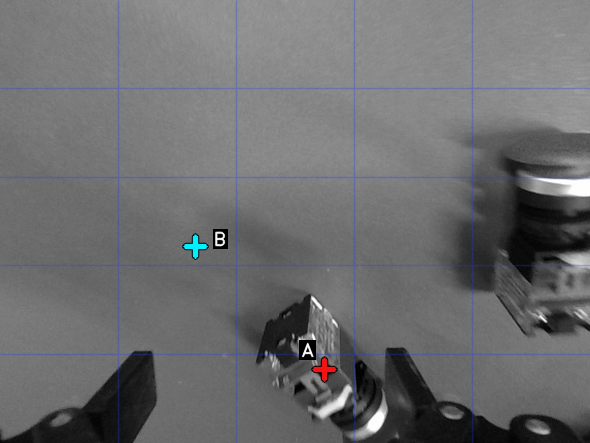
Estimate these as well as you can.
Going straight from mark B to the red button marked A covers 3.4 inches.
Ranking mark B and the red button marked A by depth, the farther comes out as mark B.
